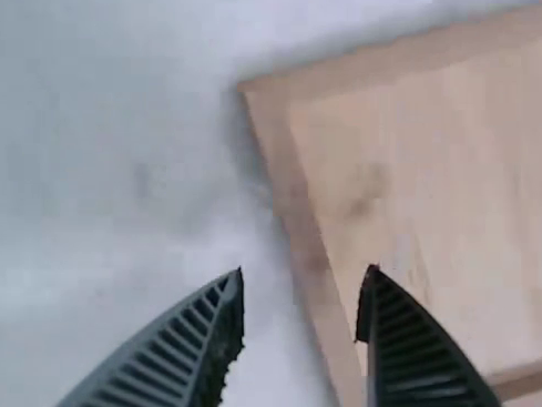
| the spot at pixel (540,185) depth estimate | 0.14 m. |
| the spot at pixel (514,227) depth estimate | 0.14 m. |
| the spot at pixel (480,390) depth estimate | 0.09 m. |
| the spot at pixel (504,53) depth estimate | 0.13 m. |
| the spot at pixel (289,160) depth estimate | 0.13 m. |
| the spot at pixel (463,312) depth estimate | 0.15 m. |
